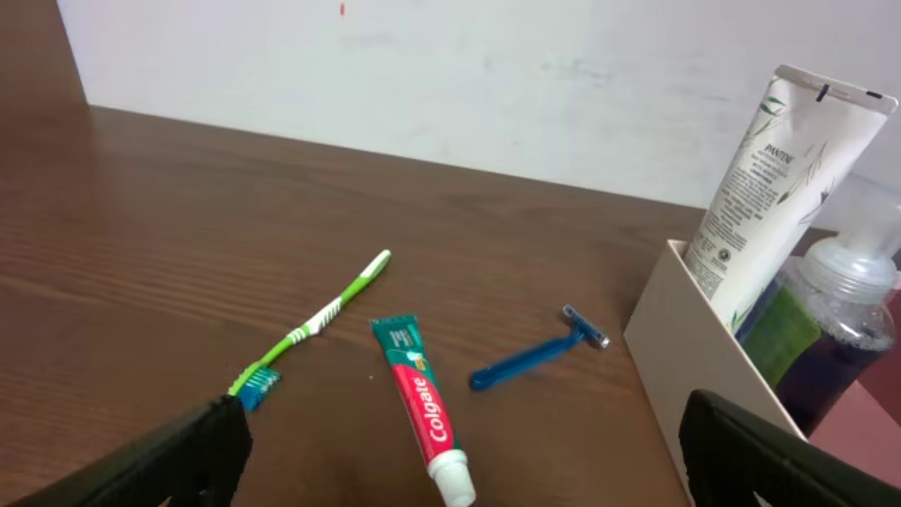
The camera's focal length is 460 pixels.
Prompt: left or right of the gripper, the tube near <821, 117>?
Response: Right

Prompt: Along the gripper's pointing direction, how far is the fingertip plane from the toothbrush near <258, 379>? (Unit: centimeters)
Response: 14.5 cm

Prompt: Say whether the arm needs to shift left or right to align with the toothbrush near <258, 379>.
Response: Left

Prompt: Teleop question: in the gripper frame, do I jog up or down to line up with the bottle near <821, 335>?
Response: Down

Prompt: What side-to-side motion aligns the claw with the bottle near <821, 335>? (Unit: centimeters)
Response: Right by 20.5 cm

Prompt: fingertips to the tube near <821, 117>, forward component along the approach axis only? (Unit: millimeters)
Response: 172 mm

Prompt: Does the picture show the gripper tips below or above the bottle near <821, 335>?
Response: Below

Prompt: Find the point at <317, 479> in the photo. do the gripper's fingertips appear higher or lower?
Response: Higher

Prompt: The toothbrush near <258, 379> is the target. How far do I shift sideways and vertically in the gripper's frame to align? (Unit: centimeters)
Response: Left by 11.9 cm; down by 11.8 cm

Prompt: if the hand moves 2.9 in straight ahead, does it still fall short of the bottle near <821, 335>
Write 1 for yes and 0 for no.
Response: 1

